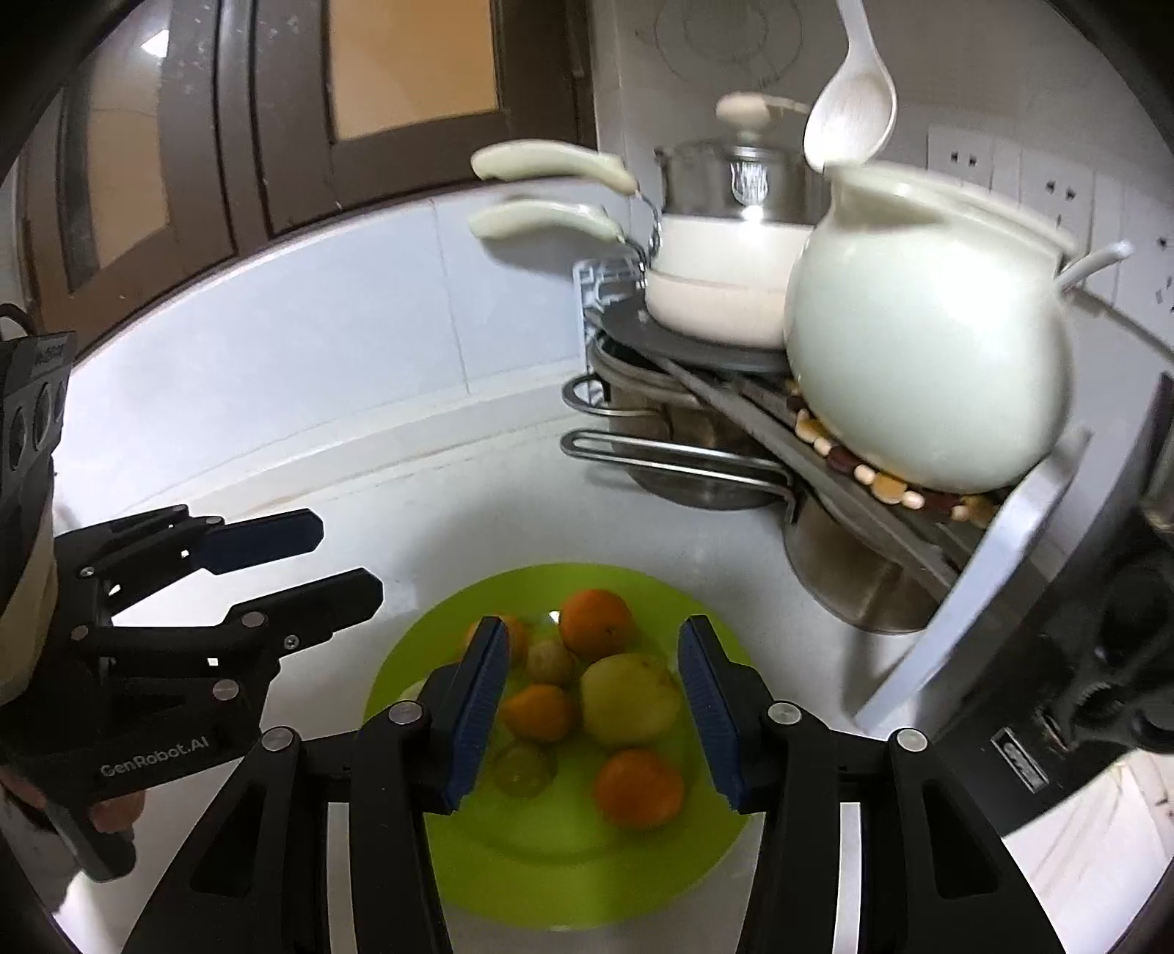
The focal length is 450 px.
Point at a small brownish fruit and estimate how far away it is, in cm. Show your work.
Pixel: (551, 661)
Opposite edges: (527, 658), (577, 665)
Apparent span = sqrt((577 - 527)^2 + (665 - 658)^2) = 50 px
True span: about 2.8 cm
Distance = focal length * true span / apparent span = 450 * 2.8 / 50 = 25.2 cm
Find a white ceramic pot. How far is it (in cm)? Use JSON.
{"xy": [925, 331], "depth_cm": 11.7}
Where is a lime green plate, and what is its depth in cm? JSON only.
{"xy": [412, 661], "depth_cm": 24.6}
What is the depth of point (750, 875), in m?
0.154
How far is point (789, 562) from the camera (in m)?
0.310
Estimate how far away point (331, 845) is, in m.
0.165
